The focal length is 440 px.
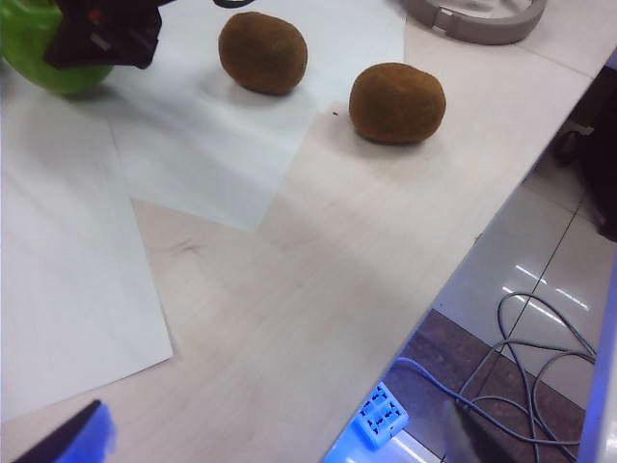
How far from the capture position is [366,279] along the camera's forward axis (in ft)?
0.870

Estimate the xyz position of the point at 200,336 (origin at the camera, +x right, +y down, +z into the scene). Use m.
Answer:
(-0.062, 0.055, 0.234)

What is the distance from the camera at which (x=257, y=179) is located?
0.309 m

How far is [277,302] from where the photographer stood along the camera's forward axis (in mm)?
250

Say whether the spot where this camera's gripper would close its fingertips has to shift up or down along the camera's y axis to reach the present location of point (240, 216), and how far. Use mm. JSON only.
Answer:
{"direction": "up", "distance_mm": 49}

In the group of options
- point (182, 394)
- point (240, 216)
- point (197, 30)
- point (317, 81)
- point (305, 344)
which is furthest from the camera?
point (197, 30)

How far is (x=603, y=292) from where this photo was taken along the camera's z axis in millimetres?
1245

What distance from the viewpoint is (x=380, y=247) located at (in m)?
0.281

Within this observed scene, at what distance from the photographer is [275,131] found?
1.122 feet

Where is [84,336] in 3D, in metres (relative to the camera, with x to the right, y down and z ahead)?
(-0.120, 0.054, 0.228)

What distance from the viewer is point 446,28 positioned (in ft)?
1.501

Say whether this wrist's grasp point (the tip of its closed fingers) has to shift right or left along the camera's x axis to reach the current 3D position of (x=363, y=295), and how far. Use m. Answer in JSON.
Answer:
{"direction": "right", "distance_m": 0.037}

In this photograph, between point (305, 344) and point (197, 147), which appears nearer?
point (305, 344)

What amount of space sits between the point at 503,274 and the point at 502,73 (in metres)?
0.942

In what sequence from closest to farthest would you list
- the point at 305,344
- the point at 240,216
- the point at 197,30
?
the point at 305,344, the point at 240,216, the point at 197,30

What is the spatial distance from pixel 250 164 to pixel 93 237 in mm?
113

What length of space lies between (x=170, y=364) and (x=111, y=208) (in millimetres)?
116

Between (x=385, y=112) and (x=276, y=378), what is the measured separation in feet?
0.647

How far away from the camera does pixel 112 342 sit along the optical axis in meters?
0.227

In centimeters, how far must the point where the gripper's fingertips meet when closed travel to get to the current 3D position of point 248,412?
12.9

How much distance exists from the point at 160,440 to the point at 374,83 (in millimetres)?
256

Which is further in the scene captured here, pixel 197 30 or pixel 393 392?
pixel 393 392

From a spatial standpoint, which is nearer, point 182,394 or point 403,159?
point 182,394

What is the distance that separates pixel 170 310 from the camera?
0.792 ft

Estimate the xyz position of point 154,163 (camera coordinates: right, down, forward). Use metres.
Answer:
(-0.114, -0.049, 0.309)

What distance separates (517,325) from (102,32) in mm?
1172

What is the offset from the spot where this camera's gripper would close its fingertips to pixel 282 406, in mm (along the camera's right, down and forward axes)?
(-7, 47, 120)
